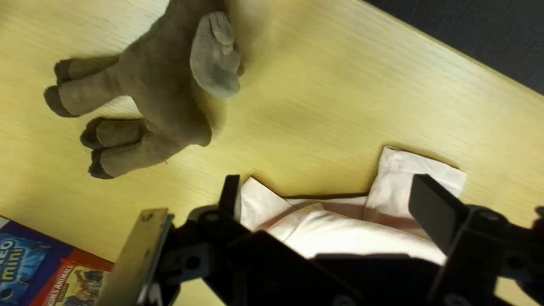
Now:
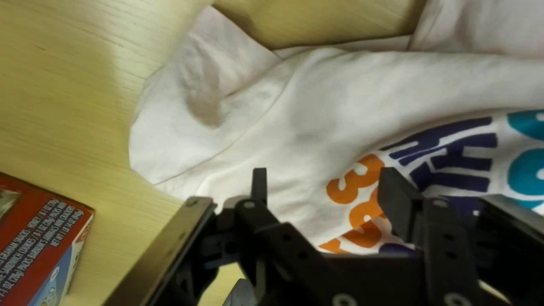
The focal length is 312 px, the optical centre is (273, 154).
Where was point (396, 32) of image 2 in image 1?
[358, 191]
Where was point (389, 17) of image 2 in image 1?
[354, 185]
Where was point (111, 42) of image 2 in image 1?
[190, 189]
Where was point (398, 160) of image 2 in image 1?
hidden
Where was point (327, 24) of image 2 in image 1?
[319, 186]
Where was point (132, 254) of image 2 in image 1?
out of view
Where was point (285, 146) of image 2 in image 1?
hidden
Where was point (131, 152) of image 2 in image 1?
hidden
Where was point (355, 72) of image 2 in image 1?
[333, 228]
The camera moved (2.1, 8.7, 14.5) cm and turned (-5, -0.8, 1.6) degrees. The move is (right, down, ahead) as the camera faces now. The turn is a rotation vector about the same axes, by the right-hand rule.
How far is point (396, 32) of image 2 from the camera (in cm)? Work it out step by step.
In image 1: (358, 191)
Lens distortion: small
With the camera's turn undone = (358, 191) rotated by (5, 0.8, -1.6) degrees = (363, 161)
Parallax in y = 161 − 32 = 129 px
Pixels from centre = 161 − 154 = 7 px
Depth = (focal length × move down − pixels from centre × move ahead) ÷ parallax = (312 × 8.7 − 7 × 14.5) ÷ 129 = (2714.4 − 101.5) ÷ 129 = 2612.9 ÷ 129 = 20.3 cm
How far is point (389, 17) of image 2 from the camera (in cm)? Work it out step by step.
In image 1: (354, 185)
Lens distortion: small
With the camera's turn undone = (354, 185) rotated by (5, 0.8, -1.6) degrees = (359, 155)
Parallax in y = 155 − 17 = 138 px
Pixels from centre = 155 − 154 = 1 px
Depth = (focal length × move down − pixels from centre × move ahead) ÷ parallax = (312 × 8.7 − 1 × 14.5) ÷ 138 = (2714.4 − 14.5) ÷ 138 = 2699.9 ÷ 138 = 19.6 cm
